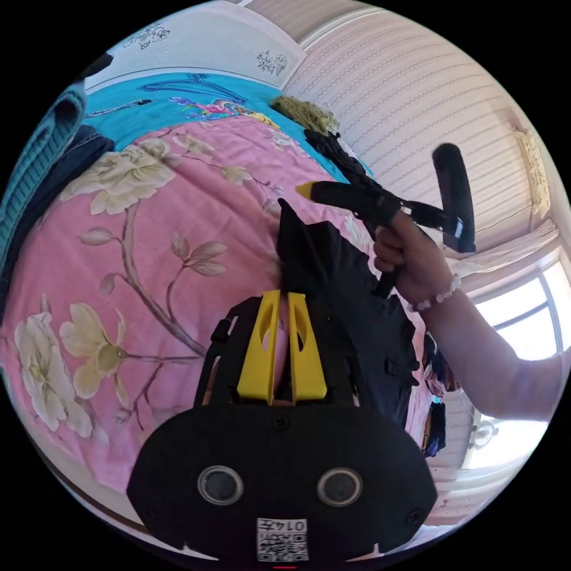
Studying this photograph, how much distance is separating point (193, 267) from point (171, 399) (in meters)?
0.14

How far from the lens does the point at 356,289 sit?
1.204ft

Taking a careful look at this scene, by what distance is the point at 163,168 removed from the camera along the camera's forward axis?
17.9 cm

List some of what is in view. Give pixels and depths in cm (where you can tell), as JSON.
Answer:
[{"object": "pink flowered bedspread", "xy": [148, 237], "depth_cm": 14.8}, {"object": "black short sleeve", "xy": [339, 279]}]

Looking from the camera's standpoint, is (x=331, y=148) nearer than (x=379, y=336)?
No

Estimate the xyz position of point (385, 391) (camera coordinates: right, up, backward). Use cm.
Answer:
(25.8, -26.7, -35.3)

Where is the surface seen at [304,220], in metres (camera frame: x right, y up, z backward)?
(0.034, 0.149, -0.335)

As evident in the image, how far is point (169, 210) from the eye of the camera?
0.565 ft

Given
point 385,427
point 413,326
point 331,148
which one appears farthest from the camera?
point 331,148

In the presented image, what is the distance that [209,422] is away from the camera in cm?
4.3

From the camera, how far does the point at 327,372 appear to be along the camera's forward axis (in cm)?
6.8

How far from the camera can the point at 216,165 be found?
242mm

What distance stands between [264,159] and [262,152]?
34mm

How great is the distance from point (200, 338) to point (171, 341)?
0.03 meters

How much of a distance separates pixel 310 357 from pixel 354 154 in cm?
148.3

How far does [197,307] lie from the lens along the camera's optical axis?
163mm

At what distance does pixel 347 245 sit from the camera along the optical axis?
384 mm

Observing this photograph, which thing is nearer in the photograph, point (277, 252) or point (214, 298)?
point (214, 298)
